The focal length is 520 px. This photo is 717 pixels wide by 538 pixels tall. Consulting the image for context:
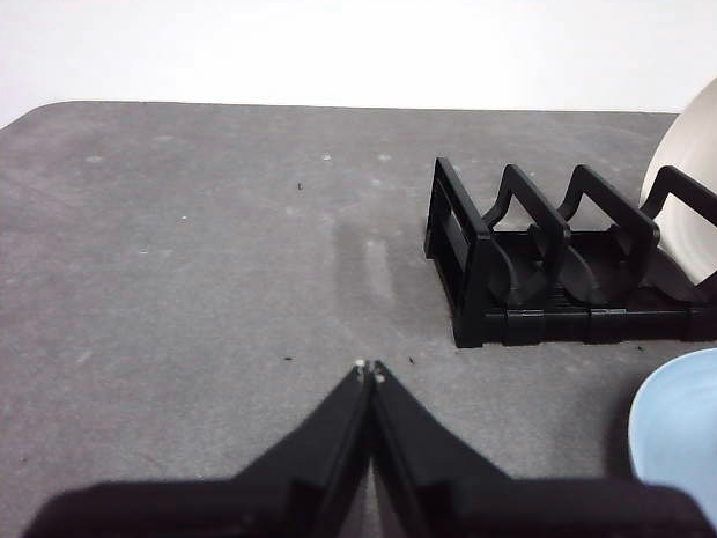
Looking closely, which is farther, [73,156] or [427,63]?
[427,63]

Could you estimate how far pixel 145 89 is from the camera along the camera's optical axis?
71.4 cm

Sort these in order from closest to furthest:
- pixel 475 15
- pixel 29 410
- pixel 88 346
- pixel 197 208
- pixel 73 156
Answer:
pixel 29 410 → pixel 88 346 → pixel 197 208 → pixel 73 156 → pixel 475 15

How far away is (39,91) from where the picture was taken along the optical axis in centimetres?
69.9

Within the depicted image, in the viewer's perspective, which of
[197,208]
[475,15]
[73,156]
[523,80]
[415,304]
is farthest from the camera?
[523,80]

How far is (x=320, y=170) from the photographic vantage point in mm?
542

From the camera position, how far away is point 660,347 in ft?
1.08

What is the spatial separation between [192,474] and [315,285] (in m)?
0.16

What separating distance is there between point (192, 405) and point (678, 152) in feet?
1.30

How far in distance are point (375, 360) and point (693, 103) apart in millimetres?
326

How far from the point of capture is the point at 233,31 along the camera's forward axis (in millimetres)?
689

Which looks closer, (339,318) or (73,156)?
(339,318)

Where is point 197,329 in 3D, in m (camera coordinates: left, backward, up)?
(0.098, -0.323, -0.037)

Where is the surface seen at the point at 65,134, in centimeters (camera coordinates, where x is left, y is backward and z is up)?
(32.4, -59.3, 14.9)

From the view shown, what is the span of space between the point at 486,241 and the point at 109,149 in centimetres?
44.6

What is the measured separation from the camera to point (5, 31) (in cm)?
65.8

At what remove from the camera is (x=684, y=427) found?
265 mm

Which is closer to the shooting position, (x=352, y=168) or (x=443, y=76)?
(x=352, y=168)

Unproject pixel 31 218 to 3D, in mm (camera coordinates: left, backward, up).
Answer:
(261, -428, 41)

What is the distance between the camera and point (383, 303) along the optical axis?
0.35 metres

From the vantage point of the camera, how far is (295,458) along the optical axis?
8.5cm

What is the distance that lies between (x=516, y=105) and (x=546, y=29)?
4.14 inches

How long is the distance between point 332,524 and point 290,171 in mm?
482
